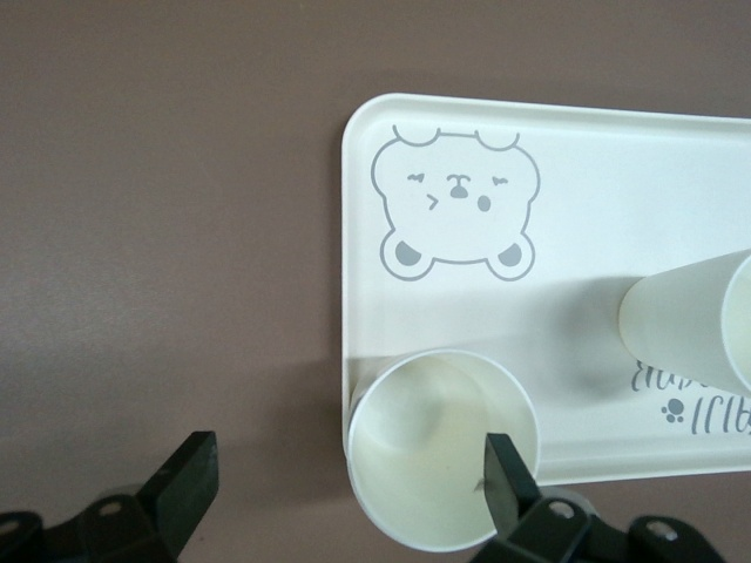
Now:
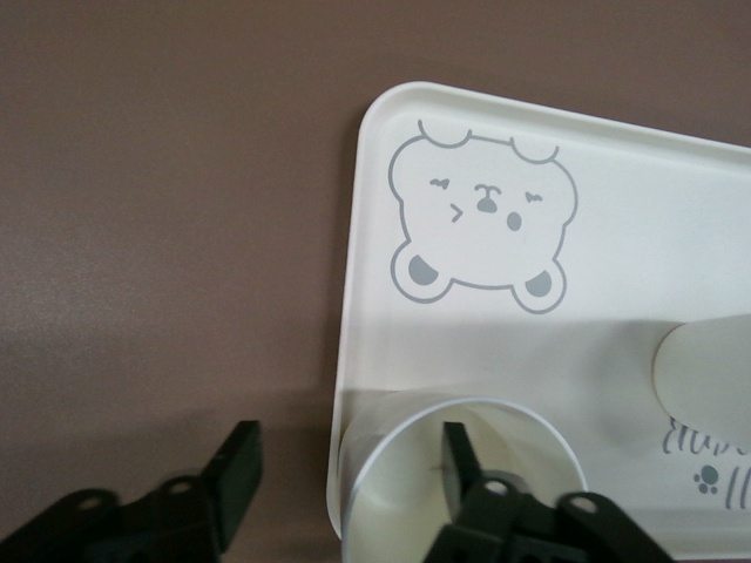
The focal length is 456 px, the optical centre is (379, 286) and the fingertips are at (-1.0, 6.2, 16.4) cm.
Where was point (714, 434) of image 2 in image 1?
[678, 372]
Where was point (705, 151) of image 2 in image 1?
[652, 123]
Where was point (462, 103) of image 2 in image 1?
[430, 107]
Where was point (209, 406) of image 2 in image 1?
[241, 380]
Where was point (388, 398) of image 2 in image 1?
[386, 362]
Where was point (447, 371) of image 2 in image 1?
[436, 335]
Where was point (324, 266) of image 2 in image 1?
[324, 258]
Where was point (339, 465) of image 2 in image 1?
[350, 417]
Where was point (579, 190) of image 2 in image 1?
[540, 170]
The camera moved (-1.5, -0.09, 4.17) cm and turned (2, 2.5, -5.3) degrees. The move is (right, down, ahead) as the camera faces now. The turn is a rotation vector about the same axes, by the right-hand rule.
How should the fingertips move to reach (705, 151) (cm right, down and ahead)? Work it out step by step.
Same point in image 1: (652, 123)
Lens distortion: small
Corrected for the turn = (652, 123) rotated by (-2, -2.5, 5.3) degrees = (635, 168)
Disparity in x = 635 - 705 = -70 px
Pixels from centre = 635 - 379 = 256 px
Depth = (focal length * move right - pixels from centre * move ahead) / disparity = (456 * (-1.5) - 256 * 4.17) / (-70) = (-684 - 1067.52) / (-70) = -1751.52 / (-70) = 25.0 cm
Right of the camera ≈ 18.1 cm
Down from the camera ≈ -7.5 cm
From the fingertips = (right, down, depth) - fingertips = (18.1, -7.5, 25.0) - (-1.0, 6.2, 16.4) = (19.1, -13.7, 8.6) cm
Would the fingertips close on that exact spot? no
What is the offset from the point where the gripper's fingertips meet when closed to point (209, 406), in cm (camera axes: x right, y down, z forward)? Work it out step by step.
Same point in image 1: (241, 380)
Lens distortion: small
Corrected for the turn = (241, 380) rotated by (-2, -2.5, 5.3) degrees = (209, 384)
Disparity in y = 384 - 406 = -22 px
Pixels from centre = 384 - 286 = 98 px
Depth = (focal length * move down - pixels from centre * move ahead) / disparity = (456 * (-0.09) - 98 * 4.17) / (-22) = (-41.04 - 408.66) / (-22) = -449.7 / (-22) = 20.4 cm
Right of the camera = (x - centre x) * depth / focal length = (209 - 379) * 20.4 / 456 = -7.6 cm
Down from the camera = (y - centre y) * depth / focal length = (406 - 286) * 20.4 / 456 = 5.4 cm
From the fingertips = (right, down, depth) - fingertips = (-7.6, 5.4, 20.4) - (-1.0, 6.2, 16.4) = (-6.6, -0.8, 4.0) cm
Would the fingertips close on that exact spot? no
